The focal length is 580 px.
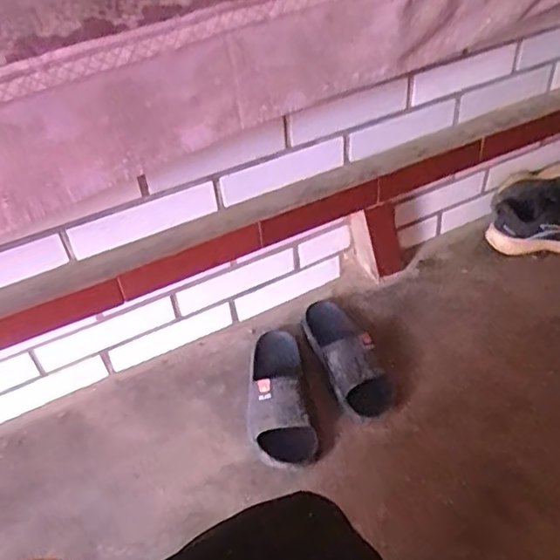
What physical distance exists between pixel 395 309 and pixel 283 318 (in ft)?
0.709

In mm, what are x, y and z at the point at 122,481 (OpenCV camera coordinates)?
(-258, 329, 946)

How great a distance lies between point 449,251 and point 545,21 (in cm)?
46.3

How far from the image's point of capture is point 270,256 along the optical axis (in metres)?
1.060

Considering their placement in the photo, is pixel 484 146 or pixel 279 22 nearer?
pixel 279 22

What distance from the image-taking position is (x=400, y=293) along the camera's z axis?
1134 mm

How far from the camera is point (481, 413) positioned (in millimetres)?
927

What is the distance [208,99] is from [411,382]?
549 mm

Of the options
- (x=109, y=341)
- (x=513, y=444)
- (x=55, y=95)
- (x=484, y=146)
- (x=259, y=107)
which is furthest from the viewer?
(x=484, y=146)

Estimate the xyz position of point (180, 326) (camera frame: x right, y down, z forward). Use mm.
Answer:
(-180, 85, 1052)

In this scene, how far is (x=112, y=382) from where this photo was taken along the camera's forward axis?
3.354 feet

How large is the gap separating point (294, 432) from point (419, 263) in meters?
0.477

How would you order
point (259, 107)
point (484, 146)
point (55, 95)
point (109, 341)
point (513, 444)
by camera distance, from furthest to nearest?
point (484, 146) → point (109, 341) → point (513, 444) → point (259, 107) → point (55, 95)

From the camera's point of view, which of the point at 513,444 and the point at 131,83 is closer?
the point at 131,83

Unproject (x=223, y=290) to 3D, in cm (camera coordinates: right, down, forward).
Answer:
(-10.3, 1.8, 105.7)

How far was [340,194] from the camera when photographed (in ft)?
3.218

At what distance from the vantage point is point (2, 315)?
0.804 meters

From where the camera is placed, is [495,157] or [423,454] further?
[495,157]

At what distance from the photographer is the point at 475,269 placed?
46.05 inches

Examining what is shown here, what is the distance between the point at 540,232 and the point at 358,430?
58.5 cm

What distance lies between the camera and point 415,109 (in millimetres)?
1024

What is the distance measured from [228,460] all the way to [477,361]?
45.1 centimetres

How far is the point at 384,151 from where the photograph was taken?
40.54 inches
